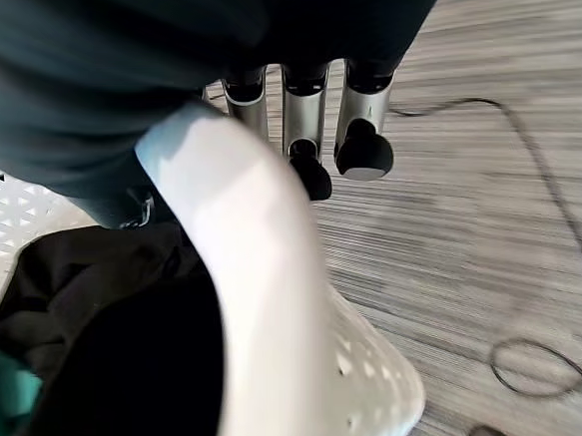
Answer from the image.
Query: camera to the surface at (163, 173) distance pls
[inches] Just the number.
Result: 2.8
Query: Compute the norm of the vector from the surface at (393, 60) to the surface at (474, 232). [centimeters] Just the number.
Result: 70.1
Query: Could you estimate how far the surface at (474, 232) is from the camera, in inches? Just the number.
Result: 27.3
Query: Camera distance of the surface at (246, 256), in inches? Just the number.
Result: 2.6
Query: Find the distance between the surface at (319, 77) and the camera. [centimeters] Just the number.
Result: 11.8
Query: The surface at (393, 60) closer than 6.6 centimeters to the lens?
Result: no
